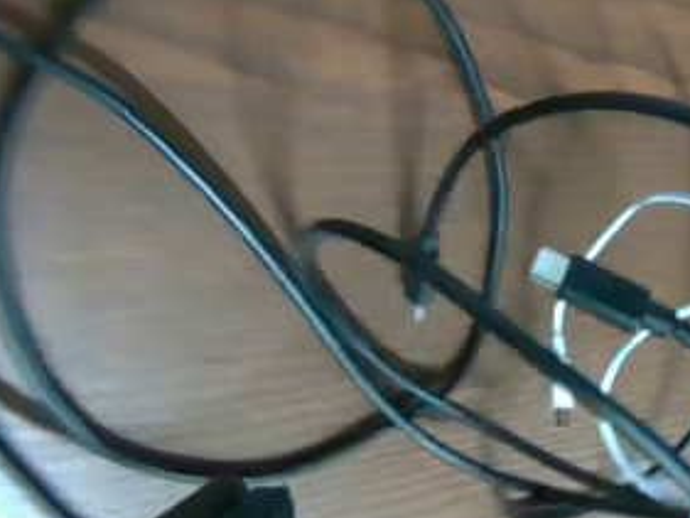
- Hey, which is nearer the camera, the point at column 669, row 42 or the point at column 153, row 467?
- The point at column 153, row 467
- When you look at this picture and think about how far things are from the camera, which would you say is nearer, the point at column 568, row 509 or the point at column 362, row 6?
- The point at column 362, row 6
- Any idea how far the point at column 568, row 509 is from the point at column 13, row 234?
- 22.5 cm
- How far off is the point at column 13, row 234 from whoever took this picture?
- 21.2 cm
- Depth check: which is nearer the camera, the point at column 335, row 214 or the point at column 593, row 499?
- The point at column 335, row 214
